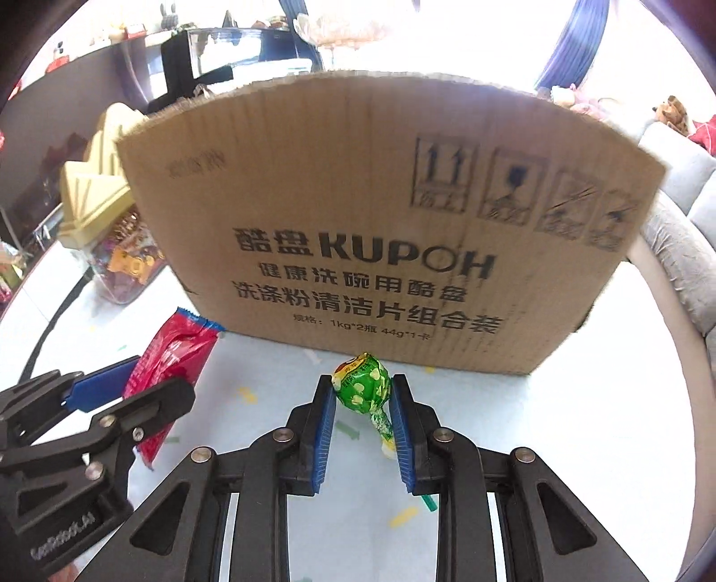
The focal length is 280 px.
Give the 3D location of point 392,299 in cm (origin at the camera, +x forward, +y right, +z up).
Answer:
(11.2, 1.3, 0.4)

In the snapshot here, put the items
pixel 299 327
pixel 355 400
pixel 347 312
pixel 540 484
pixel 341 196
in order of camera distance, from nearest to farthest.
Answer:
pixel 540 484 → pixel 341 196 → pixel 355 400 → pixel 347 312 → pixel 299 327

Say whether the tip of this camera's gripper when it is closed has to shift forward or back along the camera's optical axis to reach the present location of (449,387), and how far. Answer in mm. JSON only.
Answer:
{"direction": "forward", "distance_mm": 22}

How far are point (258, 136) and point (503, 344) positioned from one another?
0.134 m

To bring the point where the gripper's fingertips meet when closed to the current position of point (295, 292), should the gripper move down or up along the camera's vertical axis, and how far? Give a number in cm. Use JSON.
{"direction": "up", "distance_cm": 4.4}

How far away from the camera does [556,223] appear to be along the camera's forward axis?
67mm

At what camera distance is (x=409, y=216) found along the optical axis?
0.080 meters

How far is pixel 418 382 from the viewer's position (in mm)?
155

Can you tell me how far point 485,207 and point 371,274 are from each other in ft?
0.160

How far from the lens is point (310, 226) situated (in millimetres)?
90

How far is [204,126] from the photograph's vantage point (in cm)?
6.3

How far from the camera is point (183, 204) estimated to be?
0.090 meters

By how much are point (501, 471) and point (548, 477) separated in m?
0.015

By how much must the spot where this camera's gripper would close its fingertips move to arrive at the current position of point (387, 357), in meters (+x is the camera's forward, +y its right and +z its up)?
(0.025, 0.013, 0.008)

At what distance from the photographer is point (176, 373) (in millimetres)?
98

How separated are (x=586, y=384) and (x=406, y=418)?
15.8 cm

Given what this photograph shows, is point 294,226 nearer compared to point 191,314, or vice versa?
point 294,226

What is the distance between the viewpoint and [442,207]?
7.5cm

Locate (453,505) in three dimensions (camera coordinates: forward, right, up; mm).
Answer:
(49, 21, -45)

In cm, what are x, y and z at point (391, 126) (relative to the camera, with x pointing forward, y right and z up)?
(5.9, 0.7, 4.6)

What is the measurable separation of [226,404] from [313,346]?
0.068 m

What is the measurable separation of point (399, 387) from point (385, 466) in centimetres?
5.6

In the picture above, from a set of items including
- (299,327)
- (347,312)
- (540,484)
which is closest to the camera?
(540,484)

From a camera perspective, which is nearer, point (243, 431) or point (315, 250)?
point (315, 250)

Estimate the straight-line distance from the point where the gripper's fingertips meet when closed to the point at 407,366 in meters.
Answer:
0.041

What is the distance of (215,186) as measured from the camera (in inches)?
3.23

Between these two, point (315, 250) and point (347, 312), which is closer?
point (315, 250)
